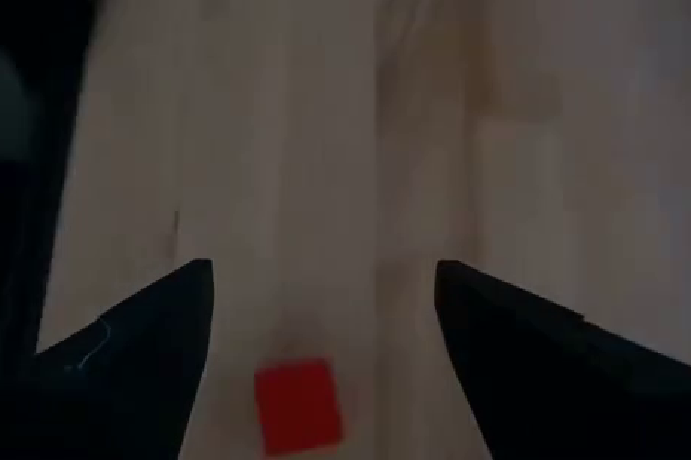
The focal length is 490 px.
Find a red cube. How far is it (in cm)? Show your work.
Position in the image: (299, 404)
Endpoints: (257, 414), (336, 399)
Apparent size = sqrt((336 - 257)^2 + (414 - 399)^2) = 80 px
Real size: about 3.5 cm
Distance = focal length * real size / apparent size = 490 * 3.5 / 80 = 21.4 cm
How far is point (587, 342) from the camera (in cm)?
6.8
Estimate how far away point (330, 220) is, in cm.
23.1
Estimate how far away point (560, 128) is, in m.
0.24
